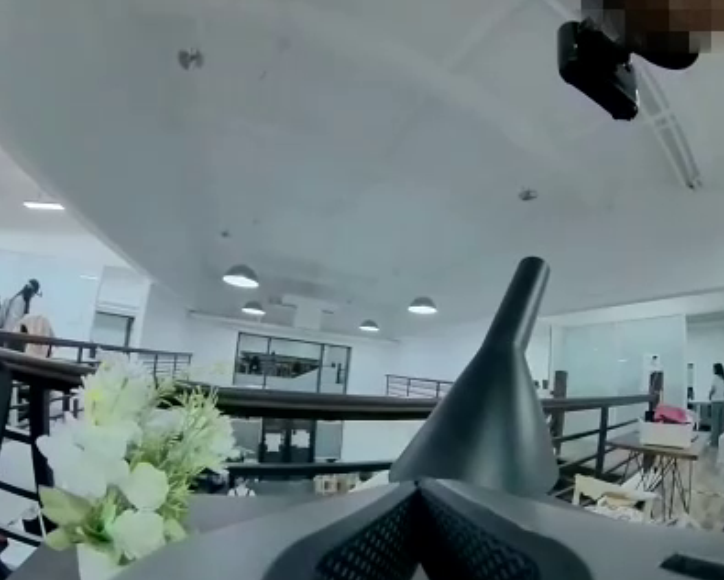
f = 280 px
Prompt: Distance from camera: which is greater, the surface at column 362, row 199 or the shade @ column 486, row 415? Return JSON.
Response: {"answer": "surface at column 362, row 199"}

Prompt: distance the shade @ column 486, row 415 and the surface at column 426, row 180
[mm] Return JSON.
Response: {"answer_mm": 3681}

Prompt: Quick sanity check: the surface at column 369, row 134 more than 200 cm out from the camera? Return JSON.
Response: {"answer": true}

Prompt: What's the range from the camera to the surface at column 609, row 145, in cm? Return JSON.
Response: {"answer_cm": 204}

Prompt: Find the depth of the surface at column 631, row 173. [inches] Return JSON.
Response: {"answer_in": 86}

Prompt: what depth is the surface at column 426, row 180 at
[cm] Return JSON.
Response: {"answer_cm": 346}

